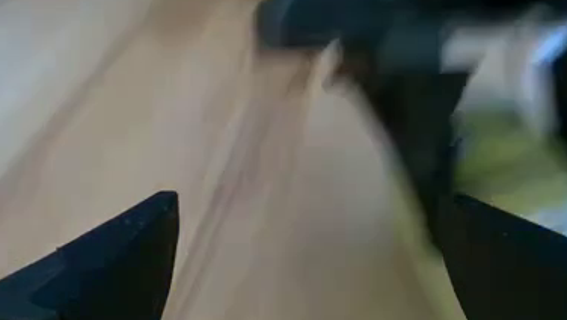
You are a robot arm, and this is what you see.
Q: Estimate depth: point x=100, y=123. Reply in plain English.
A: Depth: 11.1 inches.
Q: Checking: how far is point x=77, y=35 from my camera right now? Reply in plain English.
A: Approximately 13.3 inches.
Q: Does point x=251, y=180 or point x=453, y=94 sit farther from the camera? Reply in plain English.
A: It's point x=251, y=180.
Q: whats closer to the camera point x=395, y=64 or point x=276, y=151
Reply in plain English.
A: Point x=395, y=64 is closest.
